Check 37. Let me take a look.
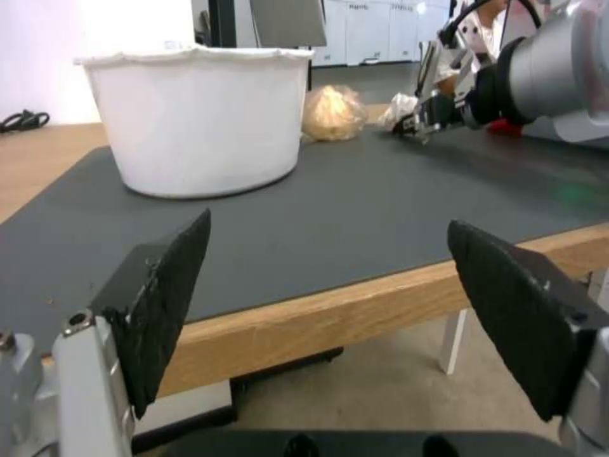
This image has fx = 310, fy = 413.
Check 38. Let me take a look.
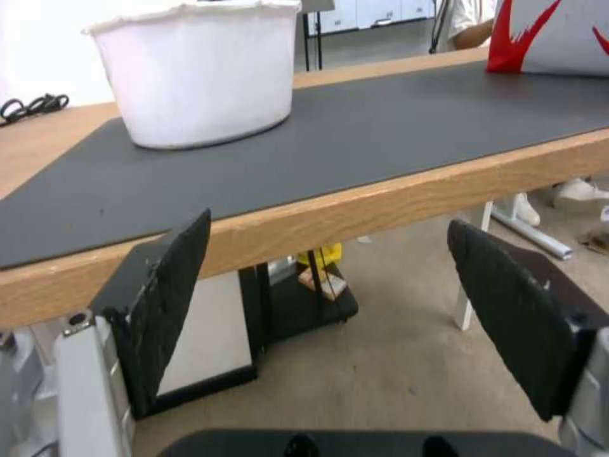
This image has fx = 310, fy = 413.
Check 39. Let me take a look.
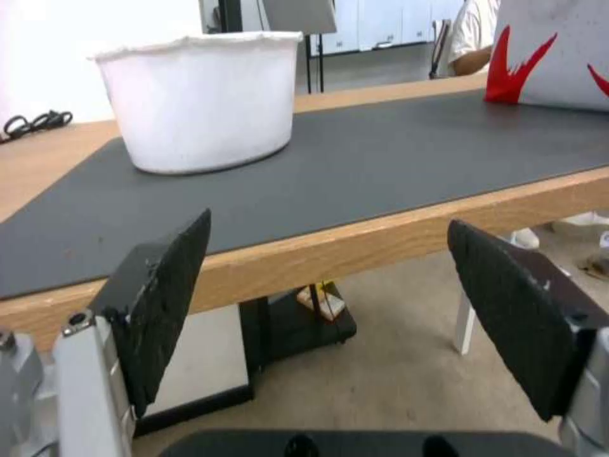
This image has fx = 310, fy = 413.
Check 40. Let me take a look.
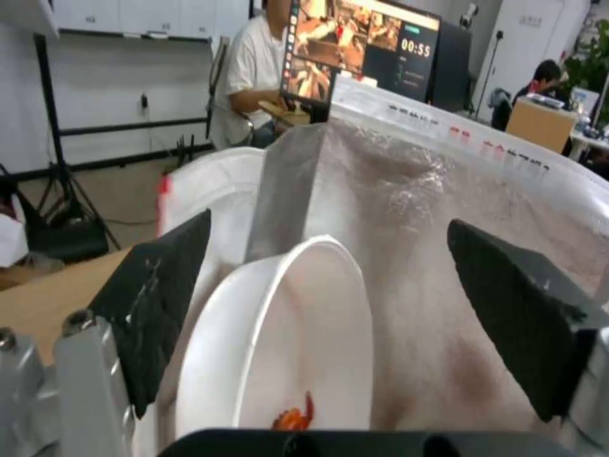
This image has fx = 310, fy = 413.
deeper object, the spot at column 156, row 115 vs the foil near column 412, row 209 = the spot at column 156, row 115
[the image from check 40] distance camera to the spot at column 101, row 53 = 88.2 inches
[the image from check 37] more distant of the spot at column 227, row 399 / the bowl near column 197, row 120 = the spot at column 227, row 399
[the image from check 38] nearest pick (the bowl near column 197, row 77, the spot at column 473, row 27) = the bowl near column 197, row 77
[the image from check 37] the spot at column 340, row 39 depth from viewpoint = 109.4 inches
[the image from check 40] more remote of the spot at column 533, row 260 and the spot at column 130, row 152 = the spot at column 130, row 152
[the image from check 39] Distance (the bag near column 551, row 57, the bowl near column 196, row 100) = 18.0 inches
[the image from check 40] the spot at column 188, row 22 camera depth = 98.6 inches
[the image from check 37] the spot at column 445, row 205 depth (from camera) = 10.8 inches
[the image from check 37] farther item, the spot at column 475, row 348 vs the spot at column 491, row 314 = the spot at column 475, row 348
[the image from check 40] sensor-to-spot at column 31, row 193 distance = 84.5 inches
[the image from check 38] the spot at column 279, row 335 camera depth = 45.5 inches
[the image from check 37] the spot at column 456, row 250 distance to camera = 4.8 inches
